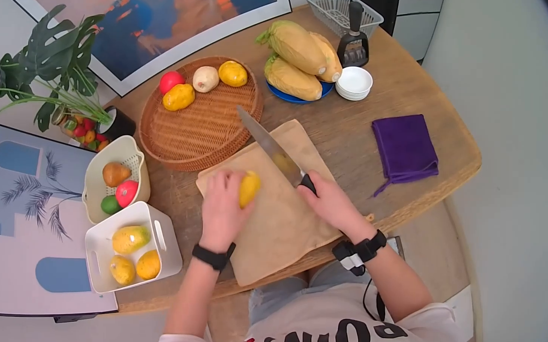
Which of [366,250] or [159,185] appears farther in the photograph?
[159,185]

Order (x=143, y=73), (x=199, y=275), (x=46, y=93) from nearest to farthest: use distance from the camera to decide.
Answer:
(x=199, y=275) < (x=46, y=93) < (x=143, y=73)

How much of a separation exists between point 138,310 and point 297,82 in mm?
671

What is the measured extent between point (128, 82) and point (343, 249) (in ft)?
2.777

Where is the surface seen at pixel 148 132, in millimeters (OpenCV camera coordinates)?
(-362, -118, 597)

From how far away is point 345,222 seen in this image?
0.365 metres

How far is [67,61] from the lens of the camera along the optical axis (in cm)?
24.6

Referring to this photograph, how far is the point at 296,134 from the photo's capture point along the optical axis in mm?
510

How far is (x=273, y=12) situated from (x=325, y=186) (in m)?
0.656

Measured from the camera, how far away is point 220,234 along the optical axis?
36.1cm

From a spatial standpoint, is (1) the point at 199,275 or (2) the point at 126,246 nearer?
(1) the point at 199,275

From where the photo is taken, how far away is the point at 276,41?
442mm

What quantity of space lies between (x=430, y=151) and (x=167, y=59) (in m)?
0.853

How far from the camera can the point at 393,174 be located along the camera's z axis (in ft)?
1.491

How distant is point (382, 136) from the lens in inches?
18.97

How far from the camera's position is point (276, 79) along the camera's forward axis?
51.2 cm

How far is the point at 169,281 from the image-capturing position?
17.87 inches

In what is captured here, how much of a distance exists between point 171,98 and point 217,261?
43.7 centimetres

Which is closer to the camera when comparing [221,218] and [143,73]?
[221,218]

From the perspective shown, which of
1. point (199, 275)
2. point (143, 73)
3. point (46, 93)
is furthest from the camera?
point (143, 73)

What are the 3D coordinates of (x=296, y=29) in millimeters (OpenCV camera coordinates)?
(58, -304, 428)

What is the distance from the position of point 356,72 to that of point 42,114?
0.875m

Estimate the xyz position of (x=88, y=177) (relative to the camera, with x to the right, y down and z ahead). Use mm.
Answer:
(-513, 12, 491)
